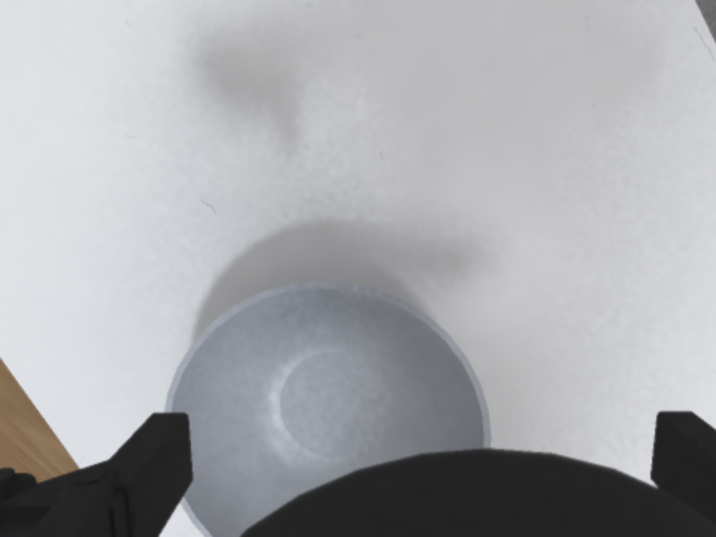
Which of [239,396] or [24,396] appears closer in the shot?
[239,396]

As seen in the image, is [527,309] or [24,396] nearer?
[527,309]

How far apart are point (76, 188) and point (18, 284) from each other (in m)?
0.058

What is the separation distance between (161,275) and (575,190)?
207 millimetres

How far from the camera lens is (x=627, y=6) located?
0.747ft

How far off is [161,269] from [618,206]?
0.743ft

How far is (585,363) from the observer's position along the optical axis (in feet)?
0.828

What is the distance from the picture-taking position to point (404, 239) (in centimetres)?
24.9

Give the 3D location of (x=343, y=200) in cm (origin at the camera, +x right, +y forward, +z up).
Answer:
(-0.7, 24.8, 3.3)

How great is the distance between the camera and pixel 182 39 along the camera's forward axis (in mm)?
241

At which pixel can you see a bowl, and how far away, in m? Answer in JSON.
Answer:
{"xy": [315, 397], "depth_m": 0.258}

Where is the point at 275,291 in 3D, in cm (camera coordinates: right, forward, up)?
(-3.4, 21.1, -1.0)

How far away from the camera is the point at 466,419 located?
0.753ft

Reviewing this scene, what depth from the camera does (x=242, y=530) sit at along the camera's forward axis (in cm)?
23.9

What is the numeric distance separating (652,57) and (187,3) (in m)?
0.218

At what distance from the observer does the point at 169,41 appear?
9.51 inches

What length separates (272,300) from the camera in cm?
22.1
